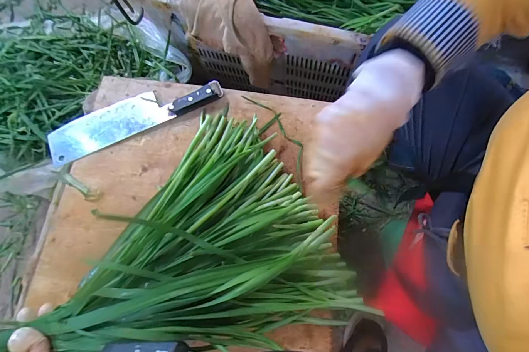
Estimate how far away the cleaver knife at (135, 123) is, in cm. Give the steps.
Edge pixels: (49, 151), (217, 82)
Physical span across the view ≈ 28.7 cm
Span in the image = √((217 − 49)² + (151 − 82)²) = 182 px
Focal length ≈ 270 px
Distance = focal length × physical span / span in the image = 270 × 28.7 / 182 = 42.6 cm
